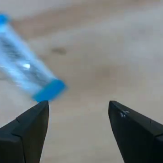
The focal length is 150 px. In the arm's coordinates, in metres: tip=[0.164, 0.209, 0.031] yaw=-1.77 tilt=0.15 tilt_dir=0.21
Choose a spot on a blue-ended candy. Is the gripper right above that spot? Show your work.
Blue-ended candy: at (17, 59)
Going straight down, the gripper lands at: (79, 92)
Gap right in the picture: about -0.063 m
Gap up in the picture: about 0.034 m
Picture right, in the arm's axes = (cos(yaw), sin(yaw)) = (cos(-1.77), sin(-1.77)) = (-0.198, -0.980)
Picture up, in the arm's axes = (-sin(yaw), cos(yaw)) = (0.980, -0.198)
Move = gap right * picture right + gap up * picture up = -0.063 * (-0.198, -0.980) + 0.034 * (0.980, -0.198) = (0.046, 0.055) m
New position = tip + move = (0.164, 0.209) + (0.046, 0.055) = (0.210, 0.264) m
Distance to move = sqrt(0.046^2 + 0.055^2) = 0.072 m
Lined up (within 0.02 m)? 0.072 >= 0.02, so no
